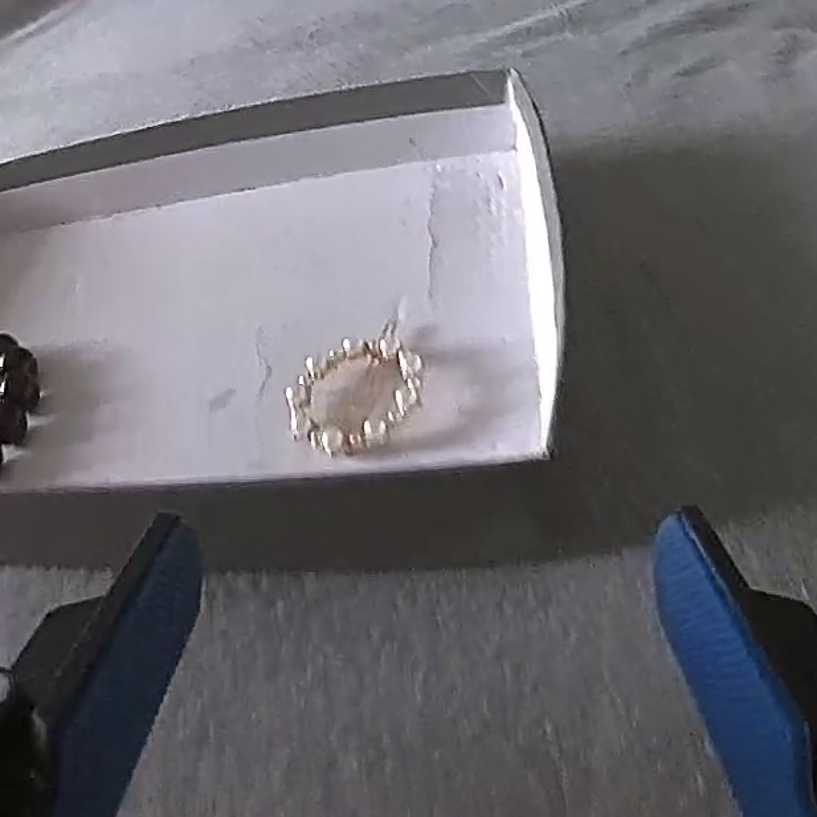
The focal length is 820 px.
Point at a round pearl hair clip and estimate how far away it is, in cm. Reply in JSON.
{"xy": [367, 433], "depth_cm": 20.9}
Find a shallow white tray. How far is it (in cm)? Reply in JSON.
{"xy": [176, 265], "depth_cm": 30.0}
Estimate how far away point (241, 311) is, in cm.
26.9
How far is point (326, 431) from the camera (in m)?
0.212
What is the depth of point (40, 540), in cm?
18.6
